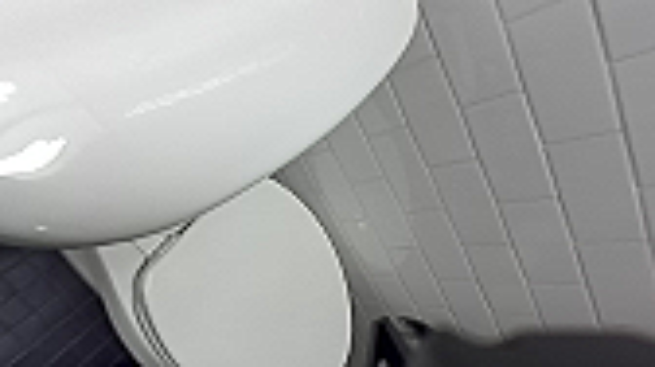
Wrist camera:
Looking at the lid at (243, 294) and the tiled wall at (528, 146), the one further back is the lid.
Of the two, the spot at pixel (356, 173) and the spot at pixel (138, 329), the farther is the spot at pixel (356, 173).
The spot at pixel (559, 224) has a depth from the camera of 18.5 in.
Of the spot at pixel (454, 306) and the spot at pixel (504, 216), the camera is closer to the spot at pixel (504, 216).
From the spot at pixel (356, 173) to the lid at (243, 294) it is 11.1 in.
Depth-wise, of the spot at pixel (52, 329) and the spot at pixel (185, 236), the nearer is the spot at pixel (185, 236).
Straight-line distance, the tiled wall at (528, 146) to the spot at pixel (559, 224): 4.8 in.
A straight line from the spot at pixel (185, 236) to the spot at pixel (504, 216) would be 18.8 in long.
